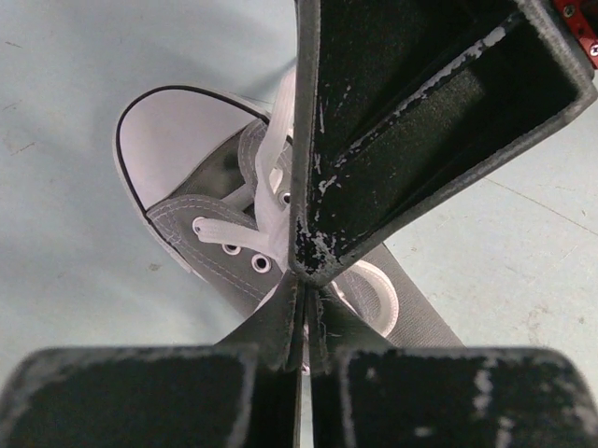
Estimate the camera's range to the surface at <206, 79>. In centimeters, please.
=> 24.2cm
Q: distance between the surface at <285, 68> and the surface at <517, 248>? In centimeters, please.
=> 17.0cm
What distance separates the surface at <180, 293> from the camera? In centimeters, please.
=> 22.8cm
